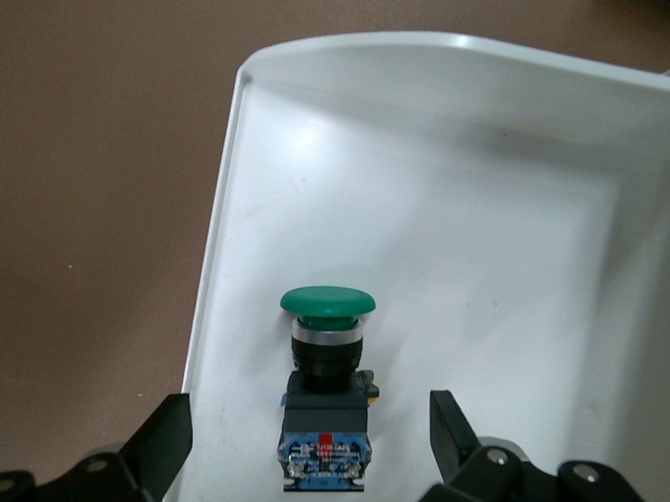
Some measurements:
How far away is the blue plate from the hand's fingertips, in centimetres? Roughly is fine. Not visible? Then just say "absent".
absent
